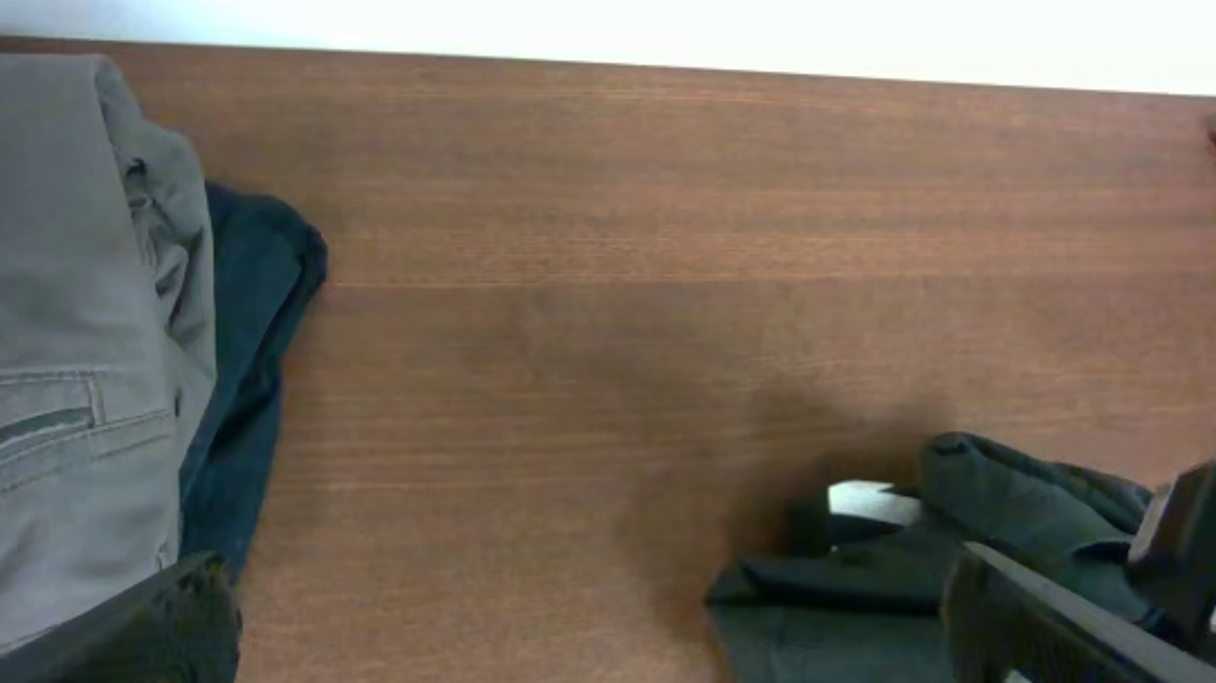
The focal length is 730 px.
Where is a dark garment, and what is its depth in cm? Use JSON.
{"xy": [270, 257], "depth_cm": 32.8}
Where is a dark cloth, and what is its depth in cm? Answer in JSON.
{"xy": [826, 621], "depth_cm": 30.3}
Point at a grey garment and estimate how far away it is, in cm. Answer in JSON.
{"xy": [41, 212], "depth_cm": 24.8}
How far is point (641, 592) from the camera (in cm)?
35.2
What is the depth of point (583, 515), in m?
0.359
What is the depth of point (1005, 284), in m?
0.461
